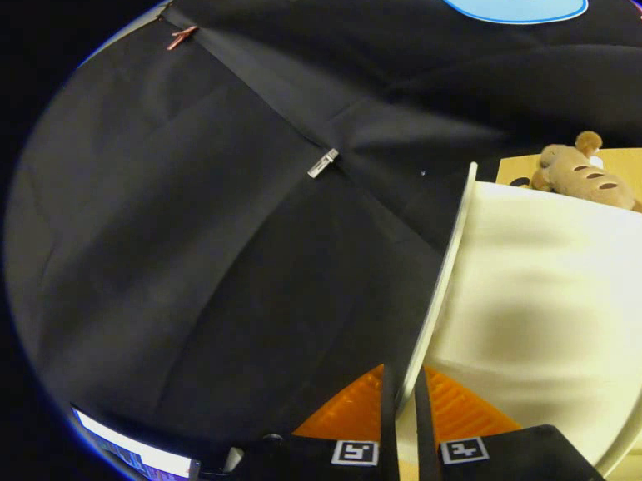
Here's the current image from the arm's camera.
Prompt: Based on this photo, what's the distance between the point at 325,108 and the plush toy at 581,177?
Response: 608 mm

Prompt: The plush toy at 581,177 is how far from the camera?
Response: 275 mm

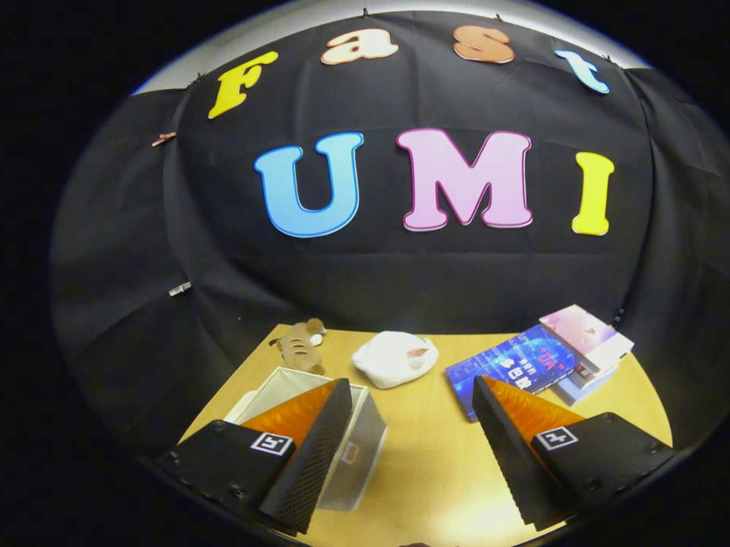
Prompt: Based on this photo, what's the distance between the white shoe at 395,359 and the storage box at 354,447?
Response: 241 mm

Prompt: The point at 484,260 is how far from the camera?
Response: 645 mm

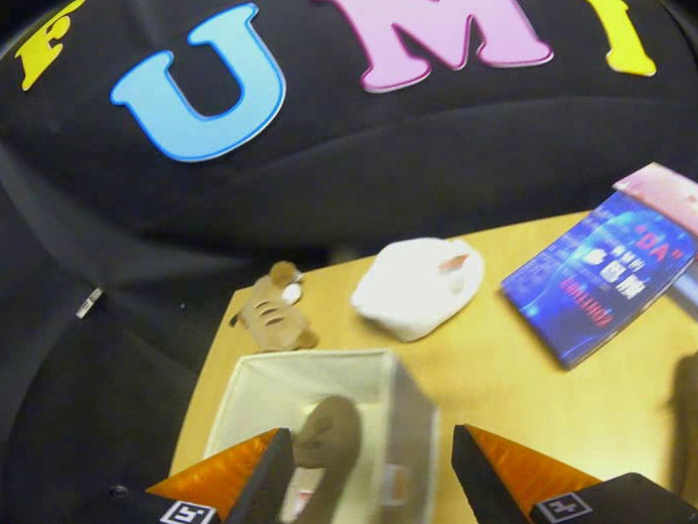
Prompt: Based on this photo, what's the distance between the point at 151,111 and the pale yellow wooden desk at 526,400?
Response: 850 mm

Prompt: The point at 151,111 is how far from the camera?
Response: 516 mm

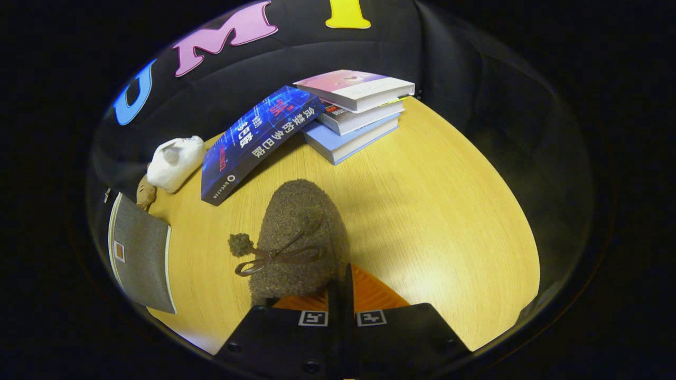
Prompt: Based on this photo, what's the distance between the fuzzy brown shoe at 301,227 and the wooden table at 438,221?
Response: 159 mm

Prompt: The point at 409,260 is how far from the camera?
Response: 167 mm

